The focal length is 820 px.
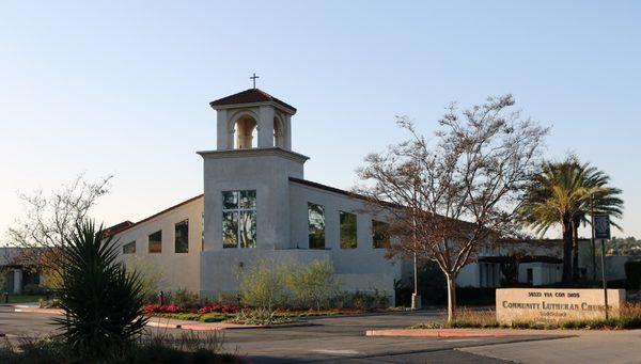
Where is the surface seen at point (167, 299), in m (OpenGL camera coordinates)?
(-8.76, -6.71, -46.75)

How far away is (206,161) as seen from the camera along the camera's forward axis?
157 ft

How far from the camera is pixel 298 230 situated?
48.1m

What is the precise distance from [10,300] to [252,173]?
92.0 ft

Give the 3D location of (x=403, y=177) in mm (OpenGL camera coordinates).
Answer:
(2958, 153, -29234)

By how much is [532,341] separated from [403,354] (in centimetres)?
420

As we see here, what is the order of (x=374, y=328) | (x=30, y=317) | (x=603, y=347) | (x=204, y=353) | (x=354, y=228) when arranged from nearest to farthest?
(x=204, y=353) < (x=603, y=347) < (x=374, y=328) < (x=30, y=317) < (x=354, y=228)

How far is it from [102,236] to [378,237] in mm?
30491

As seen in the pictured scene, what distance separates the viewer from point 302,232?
48.1 m

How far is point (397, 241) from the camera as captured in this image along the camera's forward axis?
32.0m

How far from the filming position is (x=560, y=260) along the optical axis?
67812 mm

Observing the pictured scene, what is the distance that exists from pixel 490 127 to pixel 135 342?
16167mm

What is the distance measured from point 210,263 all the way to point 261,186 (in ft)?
17.3

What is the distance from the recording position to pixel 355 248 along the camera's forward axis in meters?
47.1

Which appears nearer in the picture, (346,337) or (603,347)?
(603,347)

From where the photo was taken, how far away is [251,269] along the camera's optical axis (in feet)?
147

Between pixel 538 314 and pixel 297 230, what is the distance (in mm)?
24007

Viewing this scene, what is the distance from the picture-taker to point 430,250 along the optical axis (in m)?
29.6

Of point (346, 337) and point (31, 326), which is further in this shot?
point (31, 326)

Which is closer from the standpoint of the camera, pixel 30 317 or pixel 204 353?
pixel 204 353

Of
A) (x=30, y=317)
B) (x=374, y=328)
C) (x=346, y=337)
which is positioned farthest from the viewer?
(x=30, y=317)

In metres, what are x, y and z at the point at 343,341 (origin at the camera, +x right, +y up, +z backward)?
(0.66, -4.60, -23.62)

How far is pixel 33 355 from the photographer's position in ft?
53.1
